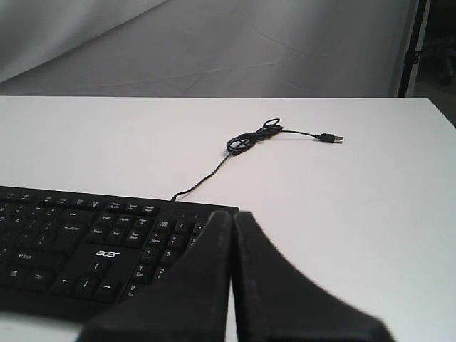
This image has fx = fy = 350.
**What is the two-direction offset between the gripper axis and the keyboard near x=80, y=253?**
left by 14.1 centimetres, down by 13.3 centimetres

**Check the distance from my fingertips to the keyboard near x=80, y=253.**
26.9 centimetres

